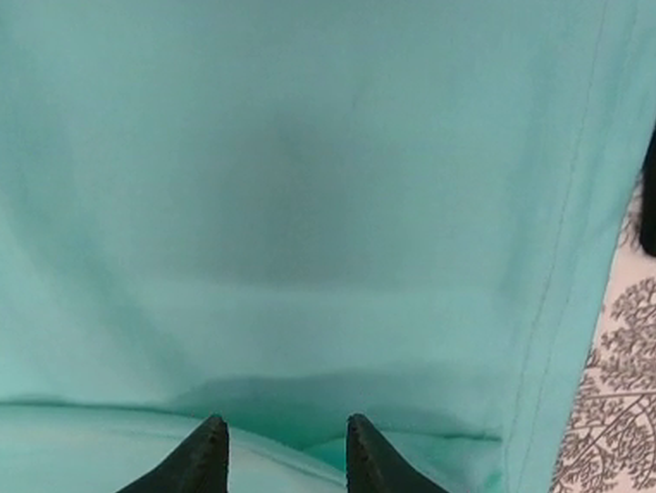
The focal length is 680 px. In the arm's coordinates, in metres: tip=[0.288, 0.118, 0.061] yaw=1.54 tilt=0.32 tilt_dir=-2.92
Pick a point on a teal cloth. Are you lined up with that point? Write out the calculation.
Teal cloth: pixel (93, 187)
Going straight down, the gripper lands at: (302, 316)
Gap right in the image ≈ -0.054 m
Gap up in the image ≈ 0.037 m
Image right, in the arm's axes = (cos(yaw), sin(yaw)) = (cos(1.54), sin(1.54)) = (0.031, 1.000)
Image up, in the arm's axes = (-sin(yaw), cos(yaw)) = (-1.000, 0.031)
Move = gap right · image right + gap up · image up = -0.054 · (0.031, 1.000) + 0.037 · (-1.000, 0.031) = (-0.039, -0.053) m
Goal = tip + move = (0.288, 0.118) + (-0.039, -0.053) = (0.249, 0.065) m
Length of the move = √((-0.039)² + (-0.053)²) = 0.066 m
Lined up (within 0.02 m)? 0.066 ≥ 0.02, so no
